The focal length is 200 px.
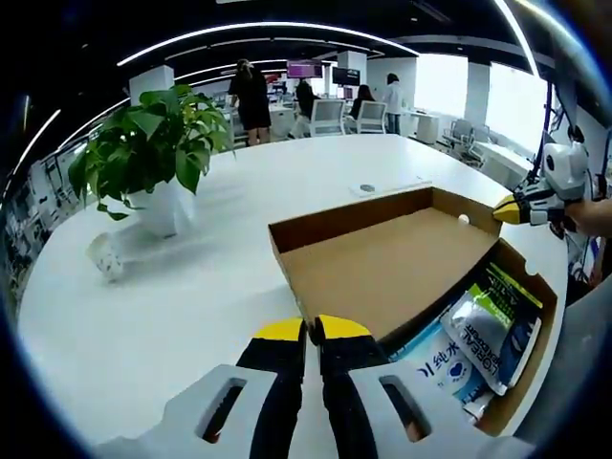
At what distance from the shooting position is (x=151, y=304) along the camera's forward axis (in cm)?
23.2

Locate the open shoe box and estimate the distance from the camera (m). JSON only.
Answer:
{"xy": [402, 264], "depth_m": 0.196}

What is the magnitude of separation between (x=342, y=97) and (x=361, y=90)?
2.631ft

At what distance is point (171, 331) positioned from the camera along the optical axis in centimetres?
20.4

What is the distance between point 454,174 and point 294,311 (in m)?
0.753

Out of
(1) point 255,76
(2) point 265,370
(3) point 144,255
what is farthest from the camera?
(1) point 255,76

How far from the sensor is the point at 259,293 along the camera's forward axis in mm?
267

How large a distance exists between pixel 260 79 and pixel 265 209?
2.503 meters

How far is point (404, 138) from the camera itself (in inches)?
40.75

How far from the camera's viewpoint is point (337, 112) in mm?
2377

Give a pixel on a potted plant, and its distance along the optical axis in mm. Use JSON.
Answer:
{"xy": [153, 158], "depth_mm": 238}

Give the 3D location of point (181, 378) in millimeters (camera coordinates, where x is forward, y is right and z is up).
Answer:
(154, -160, -182)

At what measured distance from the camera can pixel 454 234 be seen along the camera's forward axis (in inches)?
9.09

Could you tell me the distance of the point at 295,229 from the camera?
9.18 inches

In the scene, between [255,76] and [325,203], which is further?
[255,76]

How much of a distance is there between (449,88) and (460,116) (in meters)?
0.801

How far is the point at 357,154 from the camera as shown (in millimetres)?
732

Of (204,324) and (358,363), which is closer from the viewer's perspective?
(358,363)

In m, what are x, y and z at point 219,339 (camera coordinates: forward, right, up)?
(0.206, -0.117, -0.139)

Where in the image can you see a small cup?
[105, 256]

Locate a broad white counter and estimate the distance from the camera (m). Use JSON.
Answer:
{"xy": [172, 316], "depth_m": 0.224}
